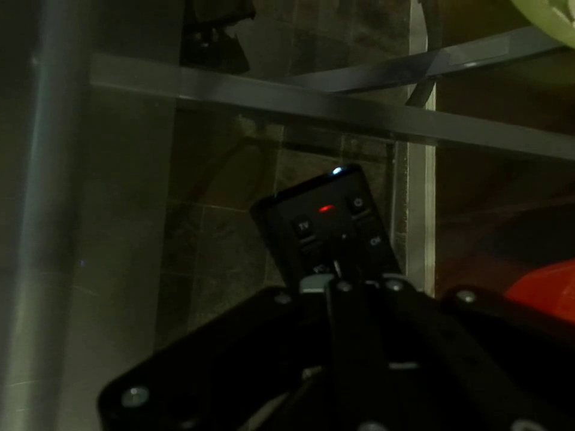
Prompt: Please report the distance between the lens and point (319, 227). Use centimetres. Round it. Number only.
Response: 17

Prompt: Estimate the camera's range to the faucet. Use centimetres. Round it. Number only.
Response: Not in frame

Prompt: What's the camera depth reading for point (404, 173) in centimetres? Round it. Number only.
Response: 104

